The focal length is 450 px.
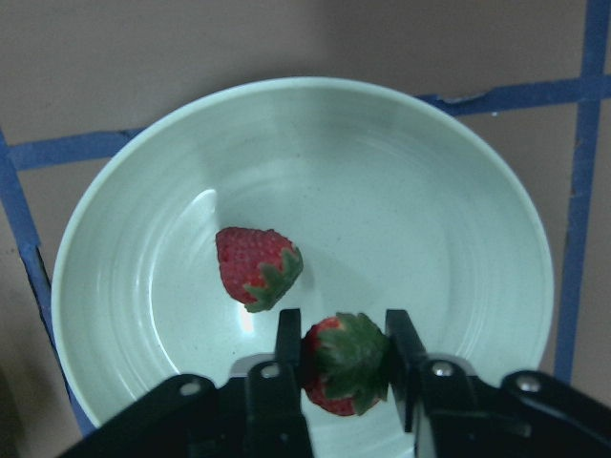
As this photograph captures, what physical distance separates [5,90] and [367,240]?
14.9 centimetres

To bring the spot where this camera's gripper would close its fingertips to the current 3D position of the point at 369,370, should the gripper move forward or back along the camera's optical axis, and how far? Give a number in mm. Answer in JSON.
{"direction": "back", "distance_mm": 22}

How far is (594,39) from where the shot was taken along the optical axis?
173mm

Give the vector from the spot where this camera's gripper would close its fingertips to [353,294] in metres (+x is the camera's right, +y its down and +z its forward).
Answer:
(0.006, -0.009, 0.036)

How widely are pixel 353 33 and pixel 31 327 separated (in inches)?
7.25

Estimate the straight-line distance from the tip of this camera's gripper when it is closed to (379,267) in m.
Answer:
0.042

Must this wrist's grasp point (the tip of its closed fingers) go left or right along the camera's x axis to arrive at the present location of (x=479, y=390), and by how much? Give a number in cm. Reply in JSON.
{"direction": "right", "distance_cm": 3.0}

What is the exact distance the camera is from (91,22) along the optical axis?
158mm

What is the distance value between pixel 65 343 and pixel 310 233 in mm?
105

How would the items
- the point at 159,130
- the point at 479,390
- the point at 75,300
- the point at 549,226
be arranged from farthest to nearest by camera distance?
the point at 549,226 > the point at 75,300 > the point at 159,130 > the point at 479,390

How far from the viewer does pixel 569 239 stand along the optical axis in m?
0.201

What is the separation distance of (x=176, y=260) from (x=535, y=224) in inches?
5.57

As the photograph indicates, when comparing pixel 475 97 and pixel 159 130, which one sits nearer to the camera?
pixel 159 130

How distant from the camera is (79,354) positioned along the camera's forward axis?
17.9cm

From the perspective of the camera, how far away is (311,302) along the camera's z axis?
19.5cm

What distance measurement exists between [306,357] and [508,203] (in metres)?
0.096

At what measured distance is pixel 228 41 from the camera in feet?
0.536

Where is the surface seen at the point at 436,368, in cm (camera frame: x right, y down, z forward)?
(3.1, 3.5, 11.1)

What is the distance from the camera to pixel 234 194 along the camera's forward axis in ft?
0.576

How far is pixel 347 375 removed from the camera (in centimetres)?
13.4

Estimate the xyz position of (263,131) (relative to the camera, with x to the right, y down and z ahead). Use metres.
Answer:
(-0.018, -0.035, 0.163)

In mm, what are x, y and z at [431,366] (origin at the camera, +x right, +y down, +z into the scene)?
(30, 35, 112)

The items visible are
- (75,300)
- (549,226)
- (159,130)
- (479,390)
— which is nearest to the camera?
(479,390)

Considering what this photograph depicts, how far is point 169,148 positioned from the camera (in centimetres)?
15.6

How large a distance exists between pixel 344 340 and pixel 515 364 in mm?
100

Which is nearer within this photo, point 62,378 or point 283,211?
point 283,211

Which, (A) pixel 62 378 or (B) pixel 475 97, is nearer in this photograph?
(B) pixel 475 97
